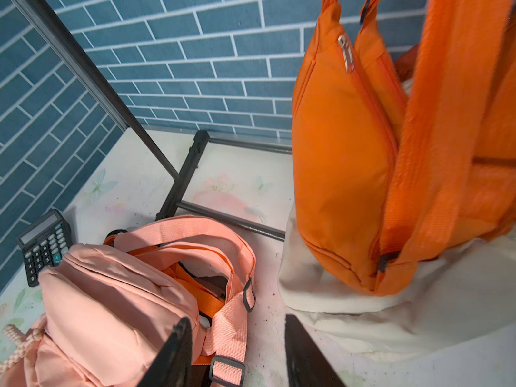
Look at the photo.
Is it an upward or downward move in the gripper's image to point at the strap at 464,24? up
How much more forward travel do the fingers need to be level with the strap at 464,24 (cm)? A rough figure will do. 5 cm
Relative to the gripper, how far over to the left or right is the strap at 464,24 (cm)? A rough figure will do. right 10 cm
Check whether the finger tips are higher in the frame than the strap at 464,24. no
